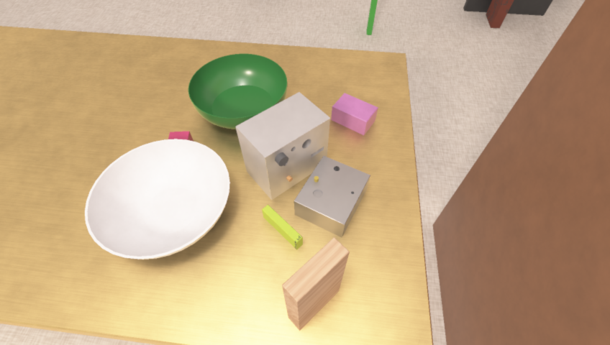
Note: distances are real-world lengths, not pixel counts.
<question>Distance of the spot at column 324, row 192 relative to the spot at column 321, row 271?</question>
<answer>About 6.9 inches.</answer>
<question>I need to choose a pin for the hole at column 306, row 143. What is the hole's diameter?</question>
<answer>About 0.7 inches.</answer>
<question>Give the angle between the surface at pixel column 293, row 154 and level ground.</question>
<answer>About 90 degrees.</answer>
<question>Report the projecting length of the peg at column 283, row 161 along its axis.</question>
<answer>About 0.4 inches.</answer>
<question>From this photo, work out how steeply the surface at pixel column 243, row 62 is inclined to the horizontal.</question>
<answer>About 76 degrees.</answer>
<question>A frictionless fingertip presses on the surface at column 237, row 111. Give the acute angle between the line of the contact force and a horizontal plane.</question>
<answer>About 90 degrees.</answer>
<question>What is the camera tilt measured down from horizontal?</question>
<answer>About 54 degrees.</answer>
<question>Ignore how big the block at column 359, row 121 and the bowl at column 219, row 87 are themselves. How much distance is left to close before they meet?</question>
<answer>About 3.3 inches.</answer>
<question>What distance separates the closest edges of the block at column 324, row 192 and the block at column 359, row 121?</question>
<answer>About 4.1 inches.</answer>
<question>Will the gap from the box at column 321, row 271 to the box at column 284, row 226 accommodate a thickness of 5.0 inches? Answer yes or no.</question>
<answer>No.</answer>
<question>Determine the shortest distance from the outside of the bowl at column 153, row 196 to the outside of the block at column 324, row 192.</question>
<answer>About 3.6 inches.</answer>
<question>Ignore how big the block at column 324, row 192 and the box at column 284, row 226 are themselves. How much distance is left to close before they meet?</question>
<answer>About 1.0 inches.</answer>
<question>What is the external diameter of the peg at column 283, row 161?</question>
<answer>About 0.6 inches.</answer>
